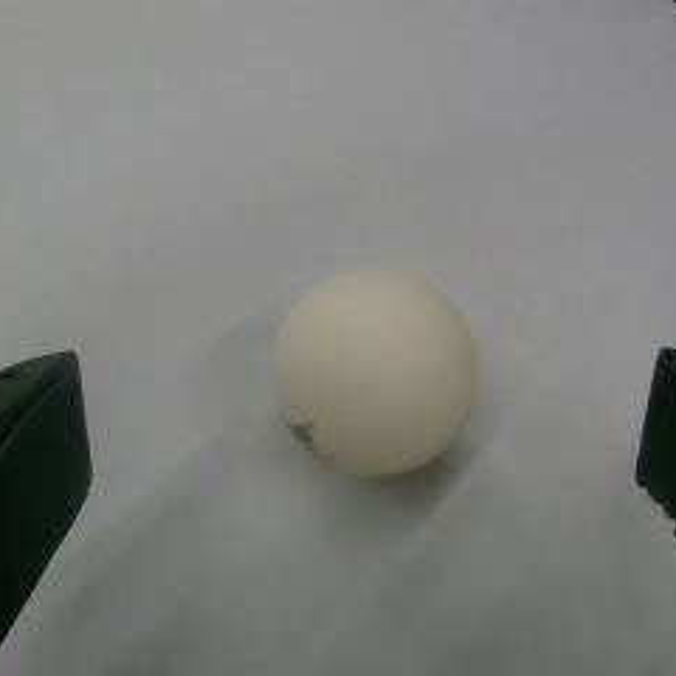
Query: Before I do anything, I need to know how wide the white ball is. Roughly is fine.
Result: 37 millimetres
